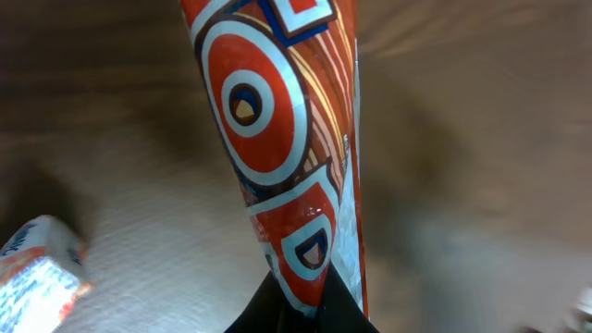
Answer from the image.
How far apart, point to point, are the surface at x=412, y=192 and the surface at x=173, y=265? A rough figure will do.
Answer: Looks like 22 cm.
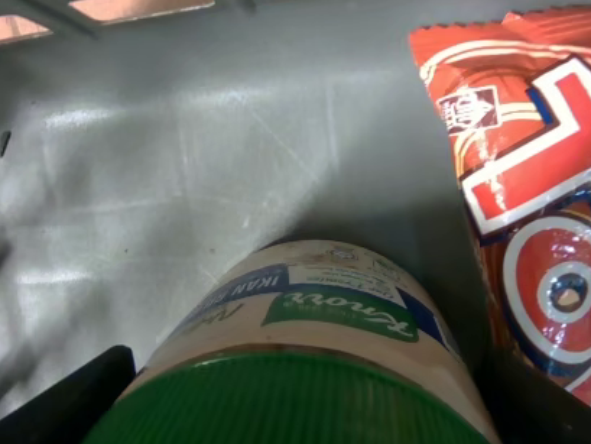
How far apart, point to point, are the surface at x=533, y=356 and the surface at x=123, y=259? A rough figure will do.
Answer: Looks like 10 cm.
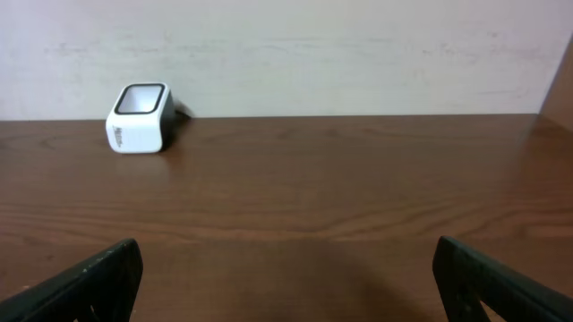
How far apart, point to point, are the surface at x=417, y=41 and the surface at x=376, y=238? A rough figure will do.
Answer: Looks like 40 cm.
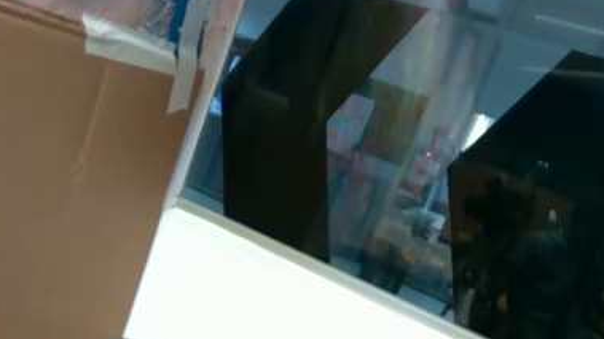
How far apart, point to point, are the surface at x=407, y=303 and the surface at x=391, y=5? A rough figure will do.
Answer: Looks like 47 cm.
